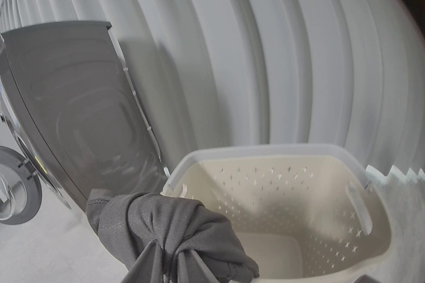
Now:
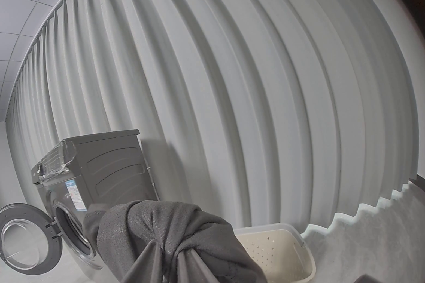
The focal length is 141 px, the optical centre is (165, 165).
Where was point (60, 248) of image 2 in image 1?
[38, 190]
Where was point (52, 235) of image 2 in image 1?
[27, 175]
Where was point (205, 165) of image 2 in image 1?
[208, 66]
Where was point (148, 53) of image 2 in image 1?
out of view
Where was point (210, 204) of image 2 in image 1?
[215, 124]
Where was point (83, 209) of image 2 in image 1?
[15, 119]
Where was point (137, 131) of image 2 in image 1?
[109, 24]
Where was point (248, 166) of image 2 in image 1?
[271, 68]
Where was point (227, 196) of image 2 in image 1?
[239, 111]
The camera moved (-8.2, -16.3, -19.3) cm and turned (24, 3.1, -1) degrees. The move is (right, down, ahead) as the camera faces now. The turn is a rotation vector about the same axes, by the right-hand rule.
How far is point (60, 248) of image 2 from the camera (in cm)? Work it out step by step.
Same point in image 1: (38, 190)
Lens distortion: too large to triangulate
Depth by eye ≈ 64.0 cm
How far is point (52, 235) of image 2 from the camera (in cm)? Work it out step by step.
Same point in image 1: (27, 175)
Lens distortion: too large to triangulate
Depth by eye ≈ 62.3 cm
